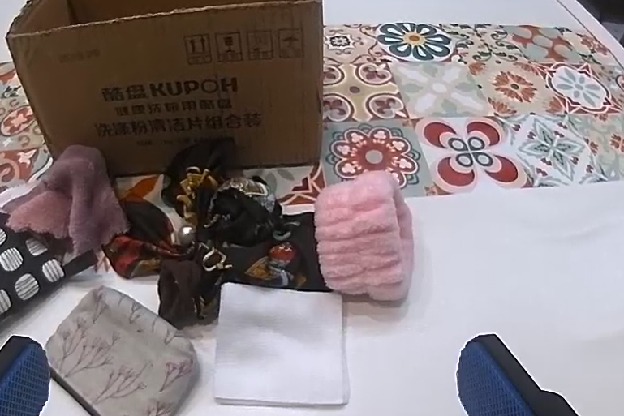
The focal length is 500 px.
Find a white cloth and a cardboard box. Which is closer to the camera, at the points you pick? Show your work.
White cloth: pixel (278, 339), depth: about 31.5 cm
Cardboard box: pixel (139, 57), depth: about 34.7 cm
Depths: 31.5 < 34.7
Closer: white cloth
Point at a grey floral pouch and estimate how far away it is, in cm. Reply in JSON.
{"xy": [116, 358], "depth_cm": 30.7}
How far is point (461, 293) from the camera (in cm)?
33.3
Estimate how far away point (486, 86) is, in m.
0.495
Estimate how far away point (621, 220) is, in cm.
35.8
